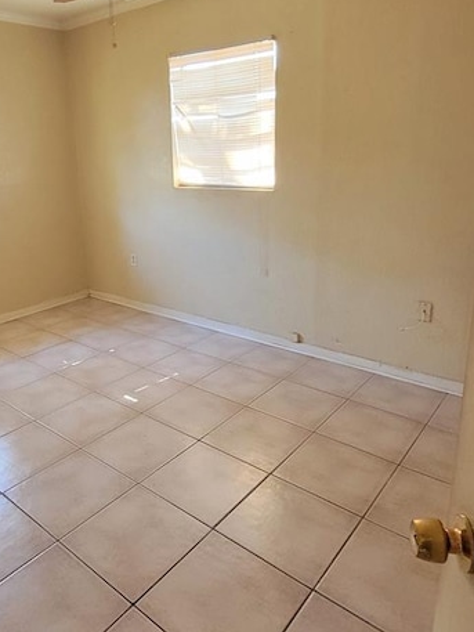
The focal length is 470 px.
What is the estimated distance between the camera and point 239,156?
10.7 feet

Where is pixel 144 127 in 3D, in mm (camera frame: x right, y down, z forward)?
(-753, -1528, 3627)

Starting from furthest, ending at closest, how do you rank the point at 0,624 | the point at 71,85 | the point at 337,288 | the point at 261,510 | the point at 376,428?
the point at 71,85, the point at 337,288, the point at 376,428, the point at 261,510, the point at 0,624

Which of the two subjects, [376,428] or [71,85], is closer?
[376,428]

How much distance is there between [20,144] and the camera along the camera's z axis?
3.73 metres

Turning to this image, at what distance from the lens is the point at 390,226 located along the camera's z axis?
2832 millimetres

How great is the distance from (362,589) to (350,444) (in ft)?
2.62

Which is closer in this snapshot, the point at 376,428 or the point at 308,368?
the point at 376,428

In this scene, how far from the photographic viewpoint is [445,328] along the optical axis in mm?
2846

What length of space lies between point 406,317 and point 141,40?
8.99ft

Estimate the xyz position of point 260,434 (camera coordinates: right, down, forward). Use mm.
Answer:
(98, 575, 2473)

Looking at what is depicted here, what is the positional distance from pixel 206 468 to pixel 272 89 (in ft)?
7.53

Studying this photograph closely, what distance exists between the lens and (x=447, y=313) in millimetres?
2813

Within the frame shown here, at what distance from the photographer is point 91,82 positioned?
12.5ft

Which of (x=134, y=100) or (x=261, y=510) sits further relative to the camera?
(x=134, y=100)

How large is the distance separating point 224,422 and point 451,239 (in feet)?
5.09

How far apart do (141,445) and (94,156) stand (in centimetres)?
281

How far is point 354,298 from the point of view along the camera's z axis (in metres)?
3.08

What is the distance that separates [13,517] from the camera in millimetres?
1872

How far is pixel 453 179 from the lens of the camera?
2590 millimetres

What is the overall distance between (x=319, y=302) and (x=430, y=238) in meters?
0.78

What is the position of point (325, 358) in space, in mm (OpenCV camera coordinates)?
(562, 261, 3302)

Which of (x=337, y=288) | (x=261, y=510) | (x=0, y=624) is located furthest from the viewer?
(x=337, y=288)
